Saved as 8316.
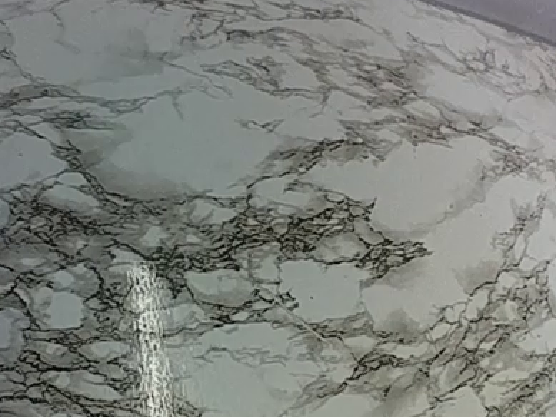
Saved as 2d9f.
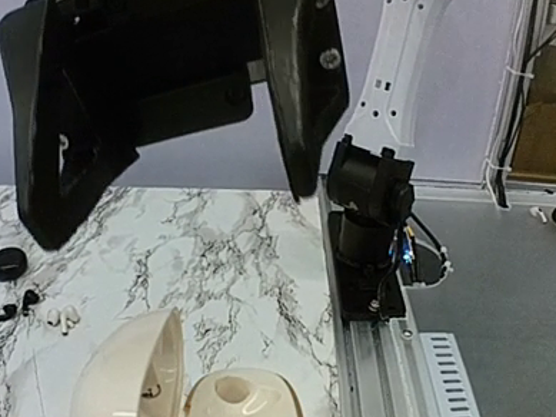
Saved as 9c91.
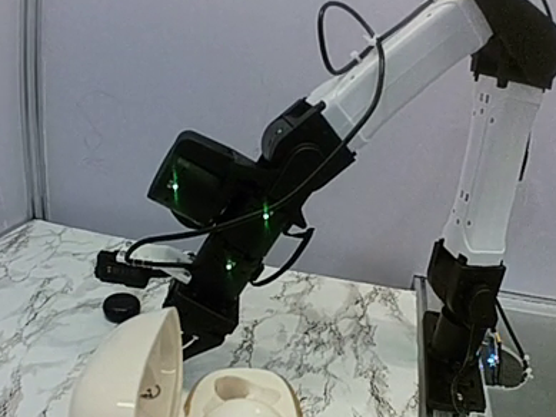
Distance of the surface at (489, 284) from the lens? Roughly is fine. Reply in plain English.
That's 19 in.
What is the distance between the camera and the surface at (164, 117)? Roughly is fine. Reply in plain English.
I'd estimate 31 in.
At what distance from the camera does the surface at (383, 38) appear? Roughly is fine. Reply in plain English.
Roughly 16 in from the viewpoint.
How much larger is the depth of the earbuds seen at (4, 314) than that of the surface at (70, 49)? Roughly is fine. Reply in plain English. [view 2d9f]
That's about 12 in.
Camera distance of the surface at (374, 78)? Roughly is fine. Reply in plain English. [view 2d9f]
Close to 18 in.
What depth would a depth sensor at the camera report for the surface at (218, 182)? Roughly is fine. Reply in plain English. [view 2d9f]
I'd estimate 29 in.
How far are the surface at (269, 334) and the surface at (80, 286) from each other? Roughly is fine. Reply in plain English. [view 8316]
Straight line: 4 in.
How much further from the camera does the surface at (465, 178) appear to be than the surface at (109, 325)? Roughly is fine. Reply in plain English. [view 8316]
Just about 7 in.
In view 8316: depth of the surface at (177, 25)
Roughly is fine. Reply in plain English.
14 in or so.
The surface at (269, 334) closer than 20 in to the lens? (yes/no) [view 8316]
yes
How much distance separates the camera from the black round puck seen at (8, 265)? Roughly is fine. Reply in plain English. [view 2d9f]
Looks like 20 in.
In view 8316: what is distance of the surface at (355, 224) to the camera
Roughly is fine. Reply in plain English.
Maybe 13 in.
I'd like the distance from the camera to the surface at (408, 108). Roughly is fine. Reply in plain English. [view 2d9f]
Approximately 18 in.
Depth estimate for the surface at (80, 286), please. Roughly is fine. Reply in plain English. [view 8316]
The depth is 10 in.
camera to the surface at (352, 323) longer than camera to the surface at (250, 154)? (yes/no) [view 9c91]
no
